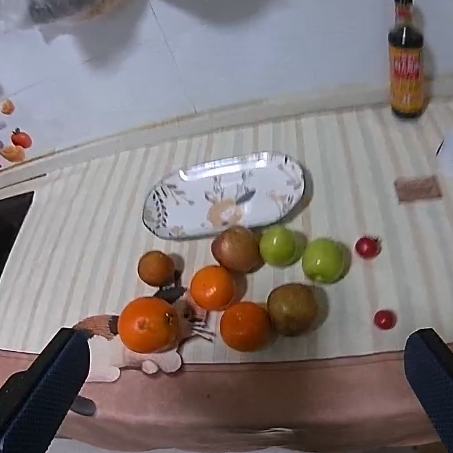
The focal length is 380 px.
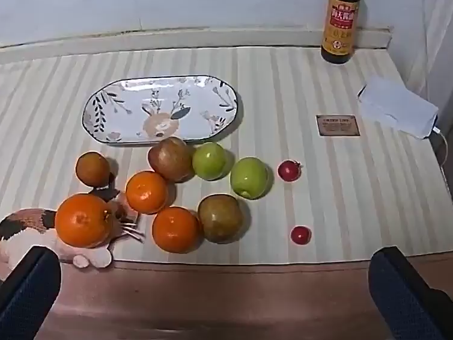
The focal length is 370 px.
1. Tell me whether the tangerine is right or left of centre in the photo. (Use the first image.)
left
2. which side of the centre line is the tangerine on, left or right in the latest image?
left
